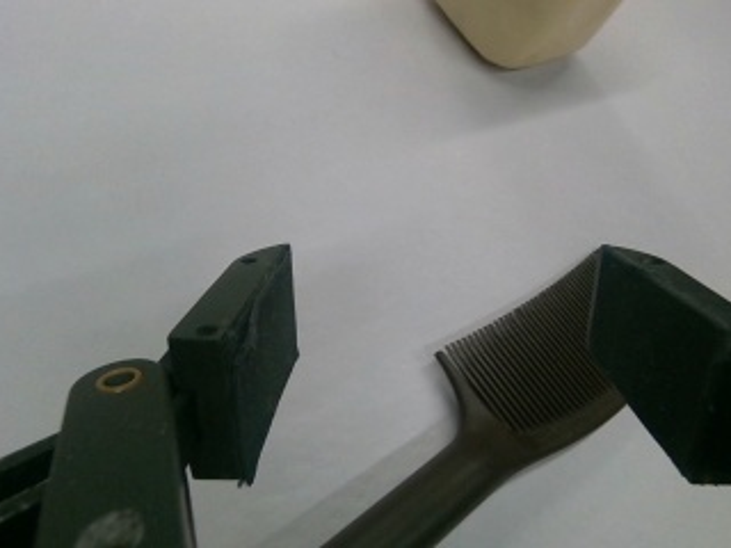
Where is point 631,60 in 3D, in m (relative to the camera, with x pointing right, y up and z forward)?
(0.167, 0.134, 0.301)

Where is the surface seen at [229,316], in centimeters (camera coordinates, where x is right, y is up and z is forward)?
(-2.0, -0.6, 7.6)

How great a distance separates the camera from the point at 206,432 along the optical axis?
75 millimetres

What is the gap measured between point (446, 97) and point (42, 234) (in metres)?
0.18

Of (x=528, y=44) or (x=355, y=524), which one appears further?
(x=528, y=44)

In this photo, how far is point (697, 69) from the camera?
0.32 m

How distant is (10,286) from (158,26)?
12.5 cm

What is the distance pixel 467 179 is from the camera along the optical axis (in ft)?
0.71

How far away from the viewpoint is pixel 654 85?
29.4 cm

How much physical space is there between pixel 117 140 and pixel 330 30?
0.373ft

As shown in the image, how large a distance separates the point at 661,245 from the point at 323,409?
0.18 meters

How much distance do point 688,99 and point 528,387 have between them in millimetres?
242

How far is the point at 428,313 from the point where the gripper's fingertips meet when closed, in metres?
0.07

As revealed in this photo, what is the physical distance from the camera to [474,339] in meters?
0.18

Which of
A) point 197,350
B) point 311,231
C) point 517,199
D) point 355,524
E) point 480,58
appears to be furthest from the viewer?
point 480,58

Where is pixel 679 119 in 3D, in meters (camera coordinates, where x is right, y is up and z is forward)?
(0.188, 0.092, 0.285)

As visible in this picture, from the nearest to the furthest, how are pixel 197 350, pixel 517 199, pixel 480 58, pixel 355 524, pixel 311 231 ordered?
pixel 197 350
pixel 355 524
pixel 311 231
pixel 517 199
pixel 480 58

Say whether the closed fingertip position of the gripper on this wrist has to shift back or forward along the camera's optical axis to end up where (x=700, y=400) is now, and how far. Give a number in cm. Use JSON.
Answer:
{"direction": "back", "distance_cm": 3.9}

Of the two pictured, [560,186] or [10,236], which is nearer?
[10,236]

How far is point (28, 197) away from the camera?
165mm

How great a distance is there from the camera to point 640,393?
0.09m

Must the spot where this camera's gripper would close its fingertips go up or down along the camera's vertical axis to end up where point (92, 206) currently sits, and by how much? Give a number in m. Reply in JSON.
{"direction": "up", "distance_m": 0.024}

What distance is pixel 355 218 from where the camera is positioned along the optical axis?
194 millimetres

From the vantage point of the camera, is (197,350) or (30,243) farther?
(30,243)

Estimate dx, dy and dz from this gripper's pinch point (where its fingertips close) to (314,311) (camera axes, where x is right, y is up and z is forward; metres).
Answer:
(-0.034, -0.011, 0.061)

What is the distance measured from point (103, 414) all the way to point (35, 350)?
10.2 cm

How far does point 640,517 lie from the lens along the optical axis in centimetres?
16.8
